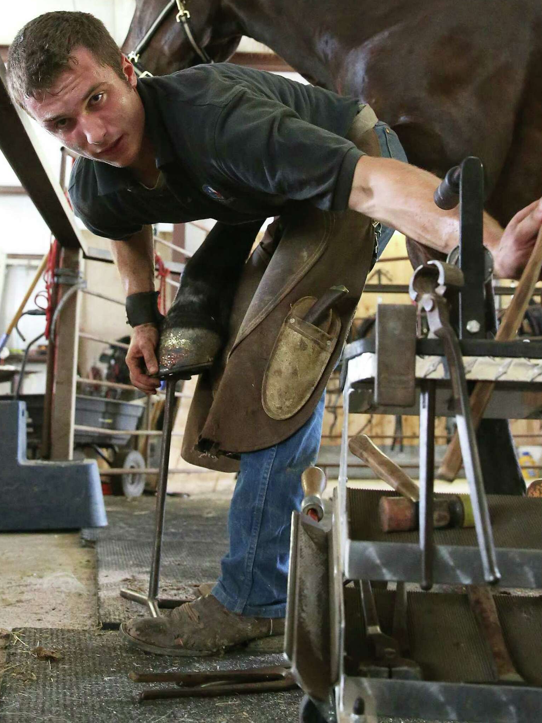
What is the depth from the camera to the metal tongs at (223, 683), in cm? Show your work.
Edges: (132, 680), (292, 673)
Real size across the line of sight ≈ 25.6 cm
Apparent size = sqrt((292 - 132)^2 + (680 - 673)^2) = 160 px
Focal length ≈ 800 px
Distance from the camera = focal length * real size / apparent size = 800 * 25.6 / 160 = 128.0 cm
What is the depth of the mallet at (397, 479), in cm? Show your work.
Edges: (348, 448), (474, 522)
Real size across the line of sight ≈ 17.4 cm
Apparent size = sqrt((474 - 348)^2 + (522 - 448)^2) = 146 px
Distance from the camera = focal length * real size / apparent size = 800 * 17.4 / 146 = 95.3 cm
